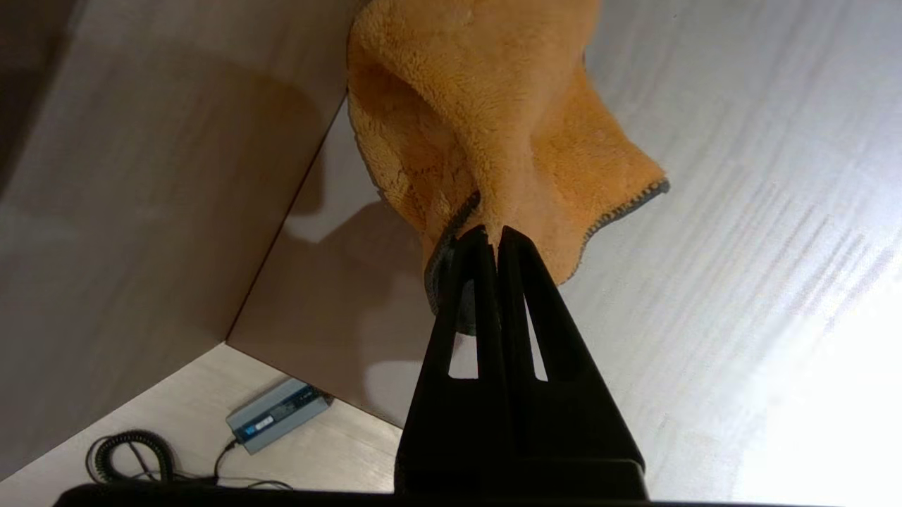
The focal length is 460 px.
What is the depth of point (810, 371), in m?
0.25
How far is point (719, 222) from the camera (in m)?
0.24
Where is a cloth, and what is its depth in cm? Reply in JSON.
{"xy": [496, 146], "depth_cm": 13.8}
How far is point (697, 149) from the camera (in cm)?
23.3
